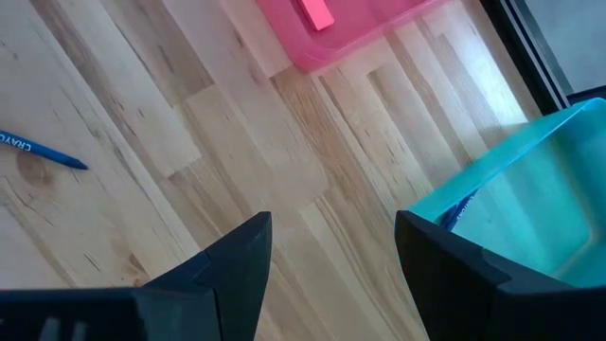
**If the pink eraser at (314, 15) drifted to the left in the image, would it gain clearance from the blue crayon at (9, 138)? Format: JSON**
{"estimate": "no"}

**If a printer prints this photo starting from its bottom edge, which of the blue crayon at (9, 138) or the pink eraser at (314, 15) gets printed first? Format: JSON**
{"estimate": "the blue crayon"}

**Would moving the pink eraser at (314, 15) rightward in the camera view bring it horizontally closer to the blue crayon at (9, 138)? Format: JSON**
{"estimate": "no"}

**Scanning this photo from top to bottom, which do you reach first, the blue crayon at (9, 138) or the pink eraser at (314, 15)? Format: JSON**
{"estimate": "the pink eraser"}

